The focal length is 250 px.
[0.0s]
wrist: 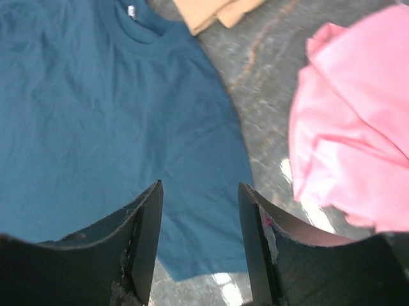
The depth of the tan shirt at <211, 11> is 33.0 cm.
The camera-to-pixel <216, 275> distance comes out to 35.6 cm.
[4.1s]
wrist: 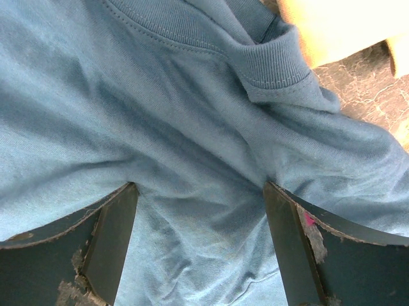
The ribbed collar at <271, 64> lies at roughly 10.7 cm from the camera.
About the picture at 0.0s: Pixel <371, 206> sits 27.6 cm from the camera.
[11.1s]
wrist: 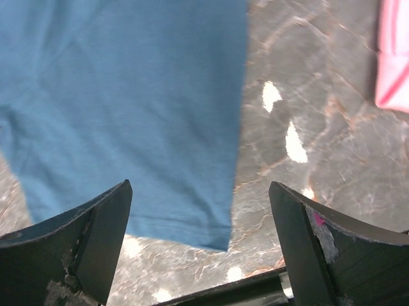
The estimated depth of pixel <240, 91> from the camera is 17.5 cm.
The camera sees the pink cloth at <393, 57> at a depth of 14.7 cm.
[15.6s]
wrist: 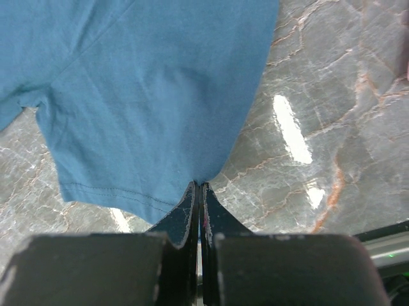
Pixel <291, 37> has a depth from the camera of 17.4 cm.
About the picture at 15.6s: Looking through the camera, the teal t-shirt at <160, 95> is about 19.7 cm away.
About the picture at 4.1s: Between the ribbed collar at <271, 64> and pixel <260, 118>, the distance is 3.1 cm.
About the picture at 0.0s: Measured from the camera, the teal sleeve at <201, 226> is 36.1 cm away.
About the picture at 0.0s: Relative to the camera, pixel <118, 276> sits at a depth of 7.2 cm.
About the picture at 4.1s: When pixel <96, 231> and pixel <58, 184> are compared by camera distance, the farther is pixel <58, 184>.
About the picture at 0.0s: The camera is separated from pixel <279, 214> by 9.4 cm.
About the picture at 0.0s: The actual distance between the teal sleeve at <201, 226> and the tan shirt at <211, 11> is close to 29.7 cm.
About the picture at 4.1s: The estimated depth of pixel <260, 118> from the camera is 13.1 cm.
